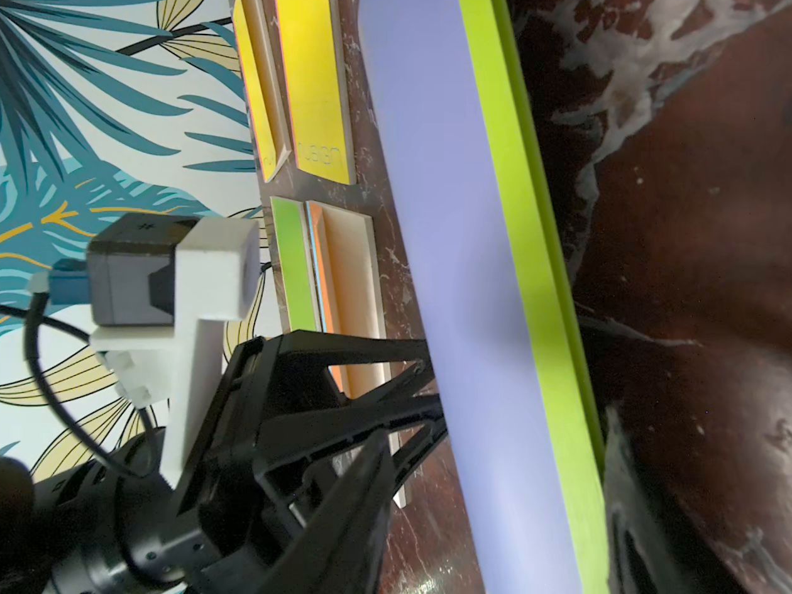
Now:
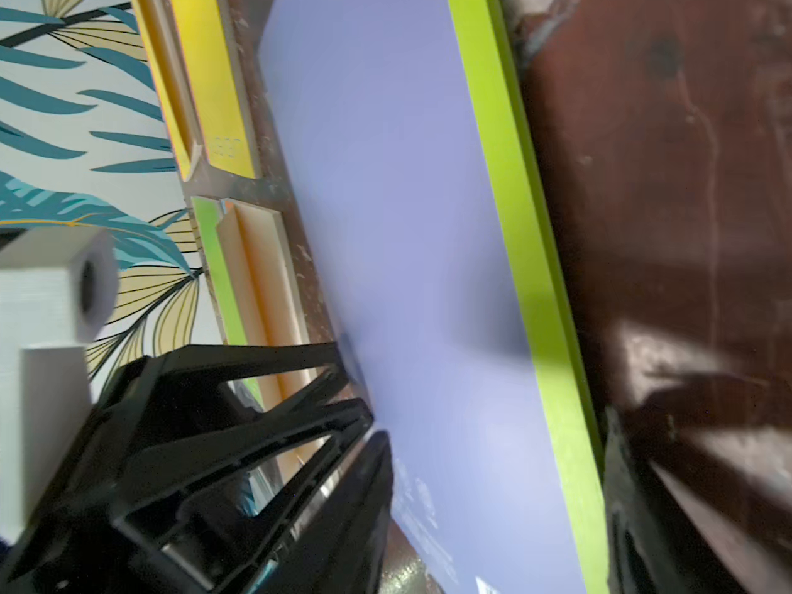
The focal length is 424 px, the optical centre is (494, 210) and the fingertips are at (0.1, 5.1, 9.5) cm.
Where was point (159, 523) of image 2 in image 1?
[286, 484]
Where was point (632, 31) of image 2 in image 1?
[772, 84]
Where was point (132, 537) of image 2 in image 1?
[268, 492]
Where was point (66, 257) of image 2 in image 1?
[237, 244]
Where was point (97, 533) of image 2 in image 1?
[239, 485]
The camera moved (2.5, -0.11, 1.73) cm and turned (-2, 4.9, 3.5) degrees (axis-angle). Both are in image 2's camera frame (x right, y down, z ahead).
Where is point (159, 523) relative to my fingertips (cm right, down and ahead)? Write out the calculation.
Same point in image 1: (286, 484)
Lens distortion: small
Without the rotation = (286, 484) rotated by (2, -4.9, -3.5) degrees = (262, 489)
Disparity in x = 262 - 159 = 103 px
Pixels from centre = 262 - 494 = -232 px
Depth = (focal length * move right - pixels from centre * move ahead) / disparity = (424 * 2.5 - (-232) * 1.73) / 103 = (1060 - (-401.36)) / 103 = 1461.36 / 103 = 14.2 cm
Right of the camera ~ -11.3 cm
Down from the camera ~ 9.8 cm
From the fingertips = (right, down, depth) - fingertips = (-11.3, 9.8, 14.2) - (0.1, 5.1, 9.5) = (-11.4, 4.7, 4.7) cm
Would the fingertips close on that exact spot? no
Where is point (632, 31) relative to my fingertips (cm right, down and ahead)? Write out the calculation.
Same point in image 1: (772, 84)
Lens distortion: small
Without the rotation = (772, 84) rotated by (2, -4.9, -3.5) degrees = (717, 59)
Disparity in x = 717 - 632 = 85 px
Pixels from centre = 717 - 494 = 223 px
Depth = (focal length * move right - pixels from centre * move ahead) / disparity = (424 * 2.5 - 223 * 1.73) / 85 = (1060 - 385.79) / 85 = 674.21 / 85 = 7.9 cm
Right of the camera ~ 2.6 cm
Down from the camera ~ -3.1 cm
From the fingertips = (right, down, depth) - fingertips = (2.6, -3.1, 7.9) - (0.1, 5.1, 9.5) = (2.5, -8.2, -1.6) cm
Would the fingertips close on that exact spot? no
